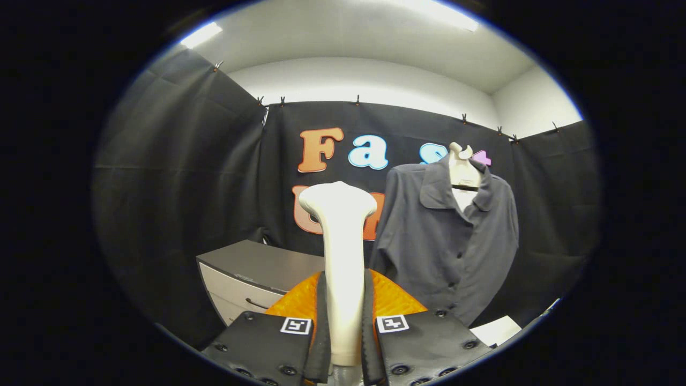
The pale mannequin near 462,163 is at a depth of 39.3 cm.
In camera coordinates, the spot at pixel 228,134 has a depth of 71.3 cm.
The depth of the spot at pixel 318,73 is 116.2 cm.
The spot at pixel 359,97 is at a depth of 114.2 cm.
